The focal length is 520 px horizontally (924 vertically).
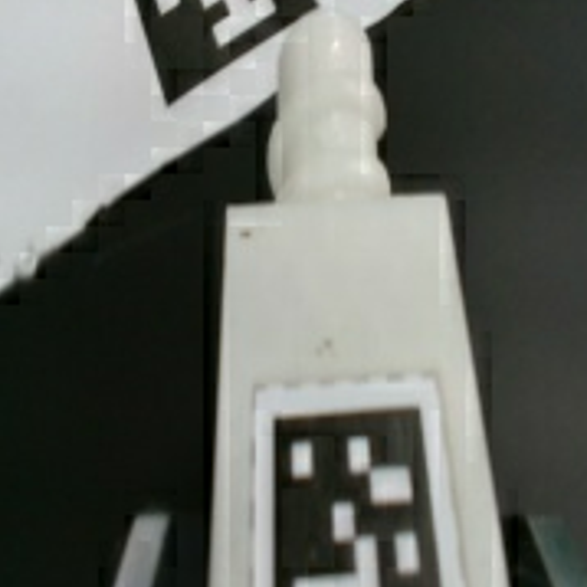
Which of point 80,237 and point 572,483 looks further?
point 80,237

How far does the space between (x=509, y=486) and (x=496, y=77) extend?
68 millimetres

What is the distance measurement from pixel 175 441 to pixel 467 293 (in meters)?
0.069

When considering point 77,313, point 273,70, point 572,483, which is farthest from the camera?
point 273,70

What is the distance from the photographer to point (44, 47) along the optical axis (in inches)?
6.19

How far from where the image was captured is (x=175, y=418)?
11.5 centimetres

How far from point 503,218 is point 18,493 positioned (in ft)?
0.378

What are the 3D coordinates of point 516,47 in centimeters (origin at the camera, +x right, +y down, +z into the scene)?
(6.3, -3.9, 14.4)

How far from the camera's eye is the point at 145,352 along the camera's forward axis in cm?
12.1

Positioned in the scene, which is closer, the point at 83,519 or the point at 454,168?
the point at 83,519

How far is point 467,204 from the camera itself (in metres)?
0.127

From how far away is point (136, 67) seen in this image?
5.94 inches

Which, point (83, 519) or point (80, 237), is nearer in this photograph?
point (83, 519)

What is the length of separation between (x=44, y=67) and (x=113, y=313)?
0.058 metres

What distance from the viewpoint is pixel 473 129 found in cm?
13.5

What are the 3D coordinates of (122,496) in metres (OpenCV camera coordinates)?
(-0.035, 0.024, 0.110)

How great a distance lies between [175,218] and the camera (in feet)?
0.435

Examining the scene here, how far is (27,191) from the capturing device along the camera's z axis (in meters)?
0.139

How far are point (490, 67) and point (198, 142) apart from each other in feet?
0.267

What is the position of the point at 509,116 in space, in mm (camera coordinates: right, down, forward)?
(58, -27, 136)

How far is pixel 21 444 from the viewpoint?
116 mm

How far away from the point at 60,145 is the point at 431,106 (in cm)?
10.1

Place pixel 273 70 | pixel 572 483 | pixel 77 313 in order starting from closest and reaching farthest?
pixel 572 483, pixel 77 313, pixel 273 70
